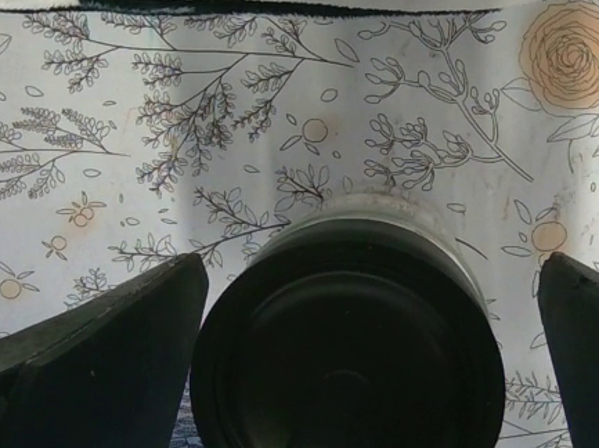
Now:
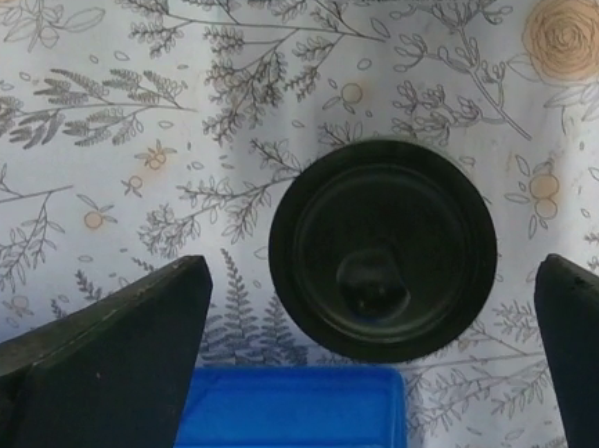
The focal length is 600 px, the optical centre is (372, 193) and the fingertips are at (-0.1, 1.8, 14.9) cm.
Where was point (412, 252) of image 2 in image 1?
[387, 391]
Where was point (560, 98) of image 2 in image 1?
[567, 131]
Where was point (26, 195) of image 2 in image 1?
out of view
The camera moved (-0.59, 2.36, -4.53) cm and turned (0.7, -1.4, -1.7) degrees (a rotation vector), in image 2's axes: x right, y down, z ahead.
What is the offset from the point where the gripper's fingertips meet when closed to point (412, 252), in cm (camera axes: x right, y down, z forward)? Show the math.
In image 1: (387, 391)
Lens distortion: small
Without the rotation = (387, 391) rotated by (-0.7, 1.4, 1.7) degrees = (396, 400)
Disparity in y = 400 - 252 = 148 px
Pixels from centre = 400 - 193 = 207 px
Depth = (focal length * move down - pixels from centre * move ahead) / disparity = (600 * 2.36 - 207 * (-4.53)) / 148 = (1416 - (-937.71)) / 148 = 2353.71 / 148 = 15.9 cm
Right of the camera = (x - centre x) * depth / focal length = (412 - 372) * 15.9 / 600 = 1.1 cm
Down from the camera = (y - centre y) * depth / focal length = (252 - 193) * 15.9 / 600 = 1.6 cm
Offset = (right, down, depth) - fingertips = (1.1, 1.6, 15.9) - (-0.1, 1.8, 14.9) = (1.2, -0.2, 1.0) cm
Would closing now pinch that exact spot? maybe
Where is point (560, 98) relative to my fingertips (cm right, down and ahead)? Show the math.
In image 1: (567, 131)
Lens distortion: small
Without the rotation = (567, 131) rotated by (-0.7, 1.4, 1.7) degrees = (585, 144)
Disparity in y = 144 - 98 = 46 px
Pixels from centre = 144 - 193 = -49 px
Depth = (focal length * move down - pixels from centre * move ahead) / disparity = (600 * 2.36 - (-49) * (-4.53)) / 46 = (1416 - 221.97) / 46 = 1194.03 / 46 = 26.0 cm
Right of the camera = (x - centre x) * depth / focal length = (560 - 372) * 26.0 / 600 = 8.1 cm
Down from the camera = (y - centre y) * depth / focal length = (98 - 193) * 26.0 / 600 = -4.1 cm
Offset = (right, down, depth) - fingertips = (8.1, -4.1, 26.0) - (-0.1, 1.8, 14.9) = (8.2, -5.9, 11.1) cm
Would closing now pinch that exact spot? no
